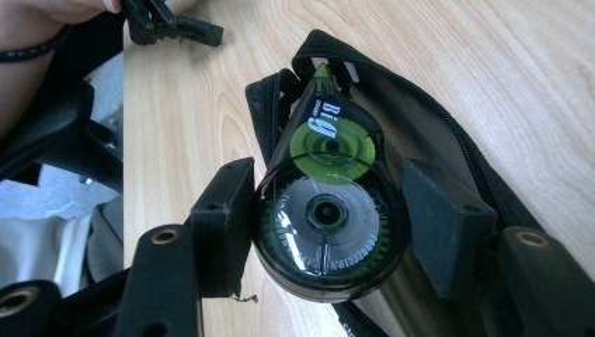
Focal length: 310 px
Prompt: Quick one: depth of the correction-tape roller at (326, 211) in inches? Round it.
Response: 3

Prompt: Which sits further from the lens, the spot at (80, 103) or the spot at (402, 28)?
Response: spot at (80, 103)

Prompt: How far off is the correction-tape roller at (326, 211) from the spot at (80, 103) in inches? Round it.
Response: 17

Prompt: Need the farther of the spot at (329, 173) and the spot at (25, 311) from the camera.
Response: spot at (329, 173)

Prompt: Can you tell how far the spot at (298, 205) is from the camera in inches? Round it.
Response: 3

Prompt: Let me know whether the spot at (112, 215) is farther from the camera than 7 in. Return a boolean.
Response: True

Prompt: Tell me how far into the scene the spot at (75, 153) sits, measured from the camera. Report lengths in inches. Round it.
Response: 18

